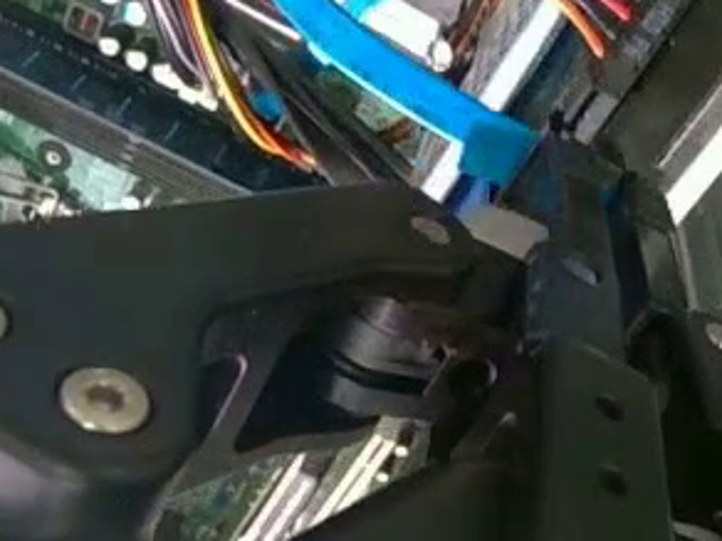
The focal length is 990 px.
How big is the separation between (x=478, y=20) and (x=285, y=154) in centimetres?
8.9

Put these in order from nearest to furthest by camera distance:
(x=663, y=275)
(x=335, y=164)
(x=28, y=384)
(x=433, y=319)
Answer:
1. (x=28, y=384)
2. (x=433, y=319)
3. (x=663, y=275)
4. (x=335, y=164)

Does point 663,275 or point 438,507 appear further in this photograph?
point 663,275

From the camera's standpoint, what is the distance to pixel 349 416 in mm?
108

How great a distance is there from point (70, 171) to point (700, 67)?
0.843 feet

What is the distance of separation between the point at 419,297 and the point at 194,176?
24.3 cm

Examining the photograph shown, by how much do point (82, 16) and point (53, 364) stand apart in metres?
0.270

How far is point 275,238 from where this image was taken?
10.0cm

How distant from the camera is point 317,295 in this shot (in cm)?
9.9

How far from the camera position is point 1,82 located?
325 mm

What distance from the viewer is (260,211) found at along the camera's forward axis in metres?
0.102

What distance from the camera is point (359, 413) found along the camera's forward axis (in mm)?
108

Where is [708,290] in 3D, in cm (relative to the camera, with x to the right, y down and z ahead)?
(10.2, 0.6, 27.9)

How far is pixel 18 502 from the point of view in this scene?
0.070m

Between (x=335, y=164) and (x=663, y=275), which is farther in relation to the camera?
(x=335, y=164)

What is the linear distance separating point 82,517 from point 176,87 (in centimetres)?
26.8

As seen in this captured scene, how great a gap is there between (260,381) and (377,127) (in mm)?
184

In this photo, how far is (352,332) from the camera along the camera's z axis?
4.19 inches

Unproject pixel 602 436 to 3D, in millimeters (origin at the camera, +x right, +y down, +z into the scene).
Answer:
(21, 15, 84)

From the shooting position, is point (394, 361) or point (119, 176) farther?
point (119, 176)

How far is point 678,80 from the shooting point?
6.49 inches

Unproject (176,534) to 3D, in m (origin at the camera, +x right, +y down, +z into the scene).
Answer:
(-0.079, 0.116, 0.448)

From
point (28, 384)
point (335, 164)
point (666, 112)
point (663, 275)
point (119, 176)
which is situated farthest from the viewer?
point (119, 176)
